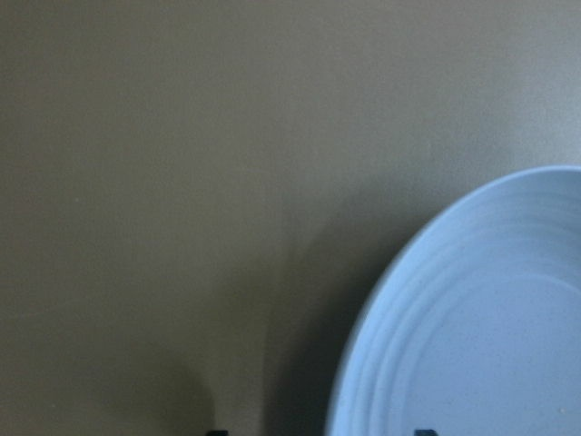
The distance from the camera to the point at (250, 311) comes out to one hundred fifty-nine millimetres.
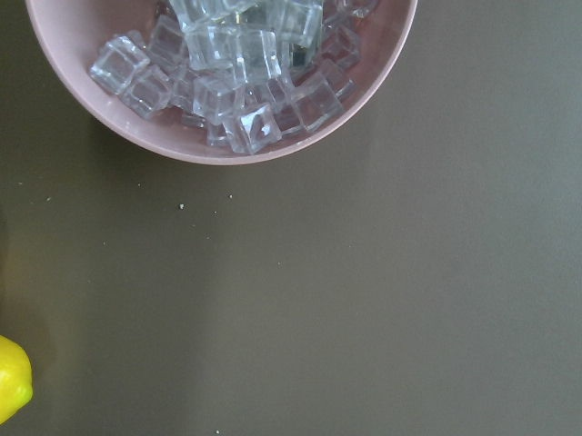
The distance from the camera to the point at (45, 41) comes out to two hundred eleven millimetres.
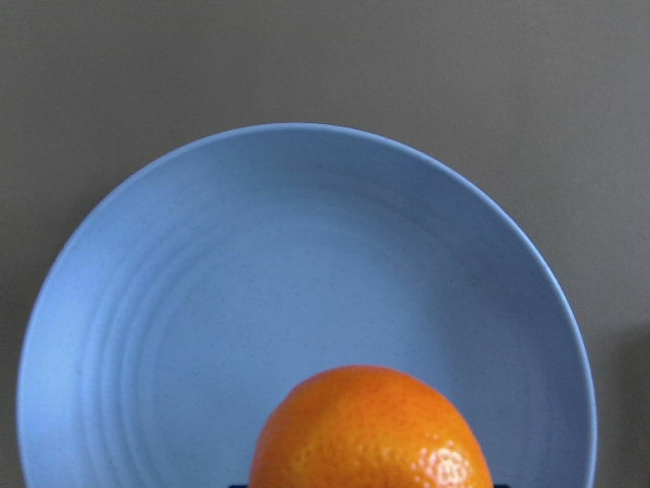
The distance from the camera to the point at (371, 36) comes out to two hundred thirteen millimetres.
